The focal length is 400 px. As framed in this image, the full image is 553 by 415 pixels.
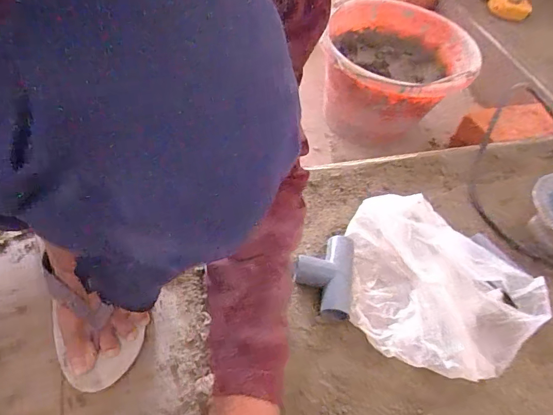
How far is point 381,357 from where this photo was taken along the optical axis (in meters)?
0.373

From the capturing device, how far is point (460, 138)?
65.9cm

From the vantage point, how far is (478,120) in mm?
620

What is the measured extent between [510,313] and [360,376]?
0.500 feet

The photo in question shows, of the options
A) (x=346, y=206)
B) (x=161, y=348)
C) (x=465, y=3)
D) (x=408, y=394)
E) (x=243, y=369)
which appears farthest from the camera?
(x=465, y=3)

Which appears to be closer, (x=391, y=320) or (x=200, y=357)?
(x=391, y=320)

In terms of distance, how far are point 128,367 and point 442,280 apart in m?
0.332

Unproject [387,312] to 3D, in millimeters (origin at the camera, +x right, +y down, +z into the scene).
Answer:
(107, 103, 402)

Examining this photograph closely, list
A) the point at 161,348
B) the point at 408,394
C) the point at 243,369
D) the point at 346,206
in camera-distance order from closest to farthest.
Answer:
1. the point at 243,369
2. the point at 408,394
3. the point at 161,348
4. the point at 346,206

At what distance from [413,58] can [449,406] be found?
0.529 m

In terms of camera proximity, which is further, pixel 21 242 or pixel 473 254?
pixel 21 242

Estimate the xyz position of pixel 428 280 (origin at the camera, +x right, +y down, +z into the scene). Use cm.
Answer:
(14.0, 6.8, 38.3)

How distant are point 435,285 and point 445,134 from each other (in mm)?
394

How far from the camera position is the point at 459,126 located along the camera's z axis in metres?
0.668

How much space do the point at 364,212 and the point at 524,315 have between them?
6.73 inches

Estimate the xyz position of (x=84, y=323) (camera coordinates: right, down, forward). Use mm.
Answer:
(-207, 126, 413)

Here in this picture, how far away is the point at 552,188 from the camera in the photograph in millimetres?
443

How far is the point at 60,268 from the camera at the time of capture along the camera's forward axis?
0.417 meters

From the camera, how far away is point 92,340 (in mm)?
409

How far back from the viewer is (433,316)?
0.379 meters

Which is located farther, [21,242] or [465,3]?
[465,3]

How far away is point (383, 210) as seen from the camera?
0.422m

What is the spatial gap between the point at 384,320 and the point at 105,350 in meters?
0.293
